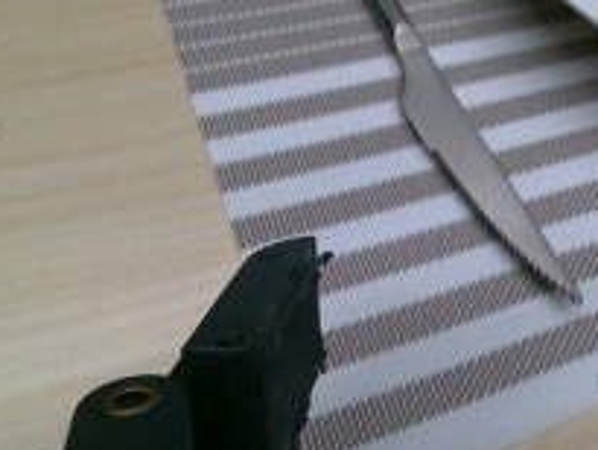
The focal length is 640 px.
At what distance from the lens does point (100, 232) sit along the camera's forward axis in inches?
8.07

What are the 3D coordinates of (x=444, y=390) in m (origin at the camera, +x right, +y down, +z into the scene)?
(0.041, 0.046, 0.172)

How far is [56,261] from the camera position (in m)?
0.200

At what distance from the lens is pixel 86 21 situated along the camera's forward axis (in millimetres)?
258

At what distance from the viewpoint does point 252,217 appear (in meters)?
0.207

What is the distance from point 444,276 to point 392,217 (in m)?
0.027

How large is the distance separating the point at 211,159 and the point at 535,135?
11.5 centimetres

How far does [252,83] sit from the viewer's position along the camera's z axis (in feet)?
0.787

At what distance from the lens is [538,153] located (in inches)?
8.63

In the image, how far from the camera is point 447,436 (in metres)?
0.165

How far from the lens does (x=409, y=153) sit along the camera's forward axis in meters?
0.220

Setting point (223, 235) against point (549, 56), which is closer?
point (223, 235)

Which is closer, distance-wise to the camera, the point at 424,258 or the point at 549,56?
the point at 424,258

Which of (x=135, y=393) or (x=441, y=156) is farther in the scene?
(x=441, y=156)

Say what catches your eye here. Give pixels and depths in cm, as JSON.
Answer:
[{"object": "knife", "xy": [441, 127], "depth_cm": 22.4}]

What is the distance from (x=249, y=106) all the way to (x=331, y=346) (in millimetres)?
96

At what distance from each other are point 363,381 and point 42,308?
92mm

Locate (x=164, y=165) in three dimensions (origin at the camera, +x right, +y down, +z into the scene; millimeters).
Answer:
(-42, -19, 219)
